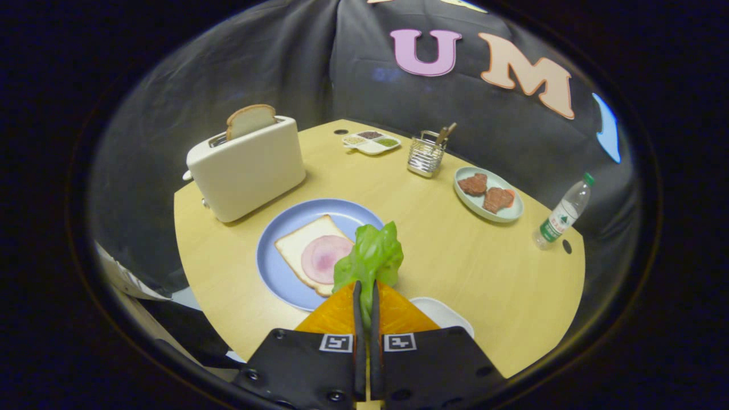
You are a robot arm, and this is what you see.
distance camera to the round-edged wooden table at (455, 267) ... 0.28 m.
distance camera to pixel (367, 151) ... 0.51 m.
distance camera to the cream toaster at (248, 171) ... 0.27 m.
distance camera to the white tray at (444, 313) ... 0.22 m.
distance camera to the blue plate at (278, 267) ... 0.25 m.
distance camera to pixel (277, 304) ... 0.22 m.
